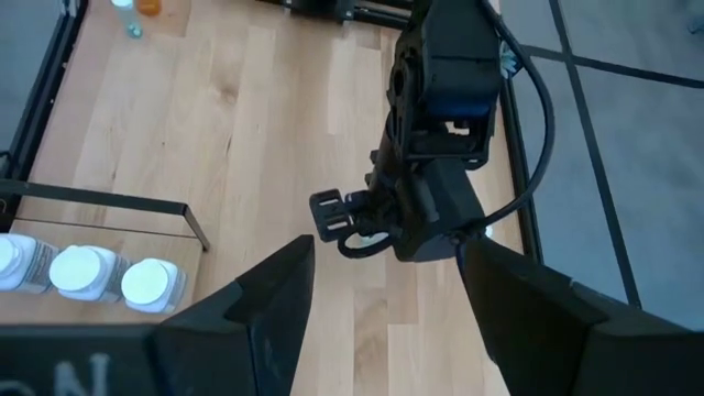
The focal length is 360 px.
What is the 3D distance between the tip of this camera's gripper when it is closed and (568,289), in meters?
0.050

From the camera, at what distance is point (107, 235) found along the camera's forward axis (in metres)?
0.405

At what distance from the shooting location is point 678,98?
2.306 m

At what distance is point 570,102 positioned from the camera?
2.040 meters

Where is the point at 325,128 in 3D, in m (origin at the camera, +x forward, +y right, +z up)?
(0.576, -0.040, 0.109)

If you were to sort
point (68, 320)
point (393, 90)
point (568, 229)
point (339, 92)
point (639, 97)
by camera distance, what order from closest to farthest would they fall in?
point (393, 90) → point (68, 320) → point (339, 92) → point (568, 229) → point (639, 97)

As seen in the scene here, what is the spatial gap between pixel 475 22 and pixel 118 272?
1.312ft

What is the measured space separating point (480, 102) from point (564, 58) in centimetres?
239.2

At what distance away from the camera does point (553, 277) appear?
0.078 m

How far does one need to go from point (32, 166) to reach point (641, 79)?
9.913 ft

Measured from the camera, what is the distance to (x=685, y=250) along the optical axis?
1879mm

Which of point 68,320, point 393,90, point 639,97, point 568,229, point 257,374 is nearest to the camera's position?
point 257,374

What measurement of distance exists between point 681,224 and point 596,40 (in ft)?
4.108

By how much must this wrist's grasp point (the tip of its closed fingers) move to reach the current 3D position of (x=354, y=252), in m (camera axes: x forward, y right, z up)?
(0.289, -0.005, -0.044)

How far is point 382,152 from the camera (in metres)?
0.347

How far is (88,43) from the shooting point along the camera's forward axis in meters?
0.525

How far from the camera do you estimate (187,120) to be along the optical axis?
52.2 cm

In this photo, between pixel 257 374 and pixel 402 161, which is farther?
pixel 402 161

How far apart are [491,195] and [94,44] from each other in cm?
66.8

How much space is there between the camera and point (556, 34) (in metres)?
2.225

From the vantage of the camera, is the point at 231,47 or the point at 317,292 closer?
the point at 317,292

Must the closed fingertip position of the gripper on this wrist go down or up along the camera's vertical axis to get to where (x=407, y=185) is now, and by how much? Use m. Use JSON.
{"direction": "up", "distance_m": 0.027}

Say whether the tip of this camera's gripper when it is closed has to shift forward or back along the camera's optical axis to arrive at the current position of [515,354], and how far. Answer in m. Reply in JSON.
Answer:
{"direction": "back", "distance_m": 0.033}

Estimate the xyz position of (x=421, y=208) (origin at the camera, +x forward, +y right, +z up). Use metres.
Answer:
(0.274, 0.055, -0.010)

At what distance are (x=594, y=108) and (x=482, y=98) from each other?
2301 millimetres

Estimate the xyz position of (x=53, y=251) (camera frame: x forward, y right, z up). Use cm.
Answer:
(36.9, -31.0, -5.8)

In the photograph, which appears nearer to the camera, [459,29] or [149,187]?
[459,29]
